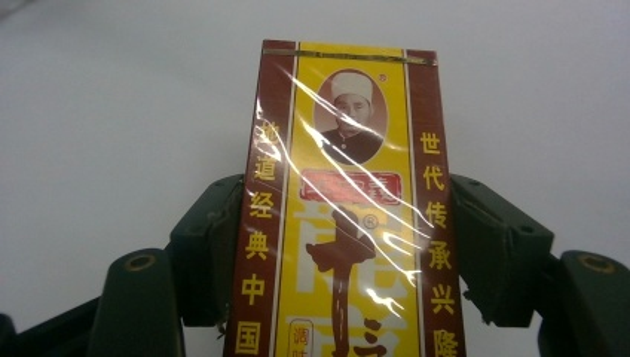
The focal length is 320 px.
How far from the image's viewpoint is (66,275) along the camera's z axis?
0.468 feet

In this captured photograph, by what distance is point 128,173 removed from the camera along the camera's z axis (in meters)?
0.164

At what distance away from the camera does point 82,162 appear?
0.166 metres

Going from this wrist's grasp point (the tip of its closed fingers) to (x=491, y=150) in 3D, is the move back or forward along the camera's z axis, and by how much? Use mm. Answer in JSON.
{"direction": "forward", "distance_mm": 57}

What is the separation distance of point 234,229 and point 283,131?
1.24 inches

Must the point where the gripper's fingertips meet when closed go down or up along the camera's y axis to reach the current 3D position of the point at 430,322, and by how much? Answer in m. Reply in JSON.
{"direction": "down", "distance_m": 0.028}

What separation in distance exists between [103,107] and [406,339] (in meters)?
0.192

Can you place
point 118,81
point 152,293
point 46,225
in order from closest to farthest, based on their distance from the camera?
point 152,293 → point 46,225 → point 118,81

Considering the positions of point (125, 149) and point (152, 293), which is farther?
point (125, 149)

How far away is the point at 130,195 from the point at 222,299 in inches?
4.40

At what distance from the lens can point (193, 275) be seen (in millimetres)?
68

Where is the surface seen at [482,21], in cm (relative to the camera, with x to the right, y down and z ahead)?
(11.2, -10.5, 21.5)

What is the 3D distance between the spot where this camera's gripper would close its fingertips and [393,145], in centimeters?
2.8

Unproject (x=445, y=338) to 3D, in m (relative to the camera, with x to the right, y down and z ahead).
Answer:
(0.031, 0.038, 0.077)

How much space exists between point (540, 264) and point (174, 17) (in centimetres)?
23.8

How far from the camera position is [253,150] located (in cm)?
9.3

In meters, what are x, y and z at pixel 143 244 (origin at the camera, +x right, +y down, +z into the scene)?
(-0.079, 0.031, 0.148)

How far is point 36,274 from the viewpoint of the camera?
5.61 inches

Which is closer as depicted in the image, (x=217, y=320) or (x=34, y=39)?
(x=217, y=320)

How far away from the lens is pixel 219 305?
0.234 ft

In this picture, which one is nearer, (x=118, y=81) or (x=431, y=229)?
(x=431, y=229)

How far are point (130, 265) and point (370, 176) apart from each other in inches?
2.42

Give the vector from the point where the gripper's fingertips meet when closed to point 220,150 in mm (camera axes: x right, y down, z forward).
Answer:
(-58, -21, 57)

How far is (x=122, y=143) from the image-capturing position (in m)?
0.171

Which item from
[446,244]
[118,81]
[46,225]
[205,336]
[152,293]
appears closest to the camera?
[152,293]

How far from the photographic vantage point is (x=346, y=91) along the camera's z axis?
100 millimetres

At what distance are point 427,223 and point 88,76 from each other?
0.682 ft
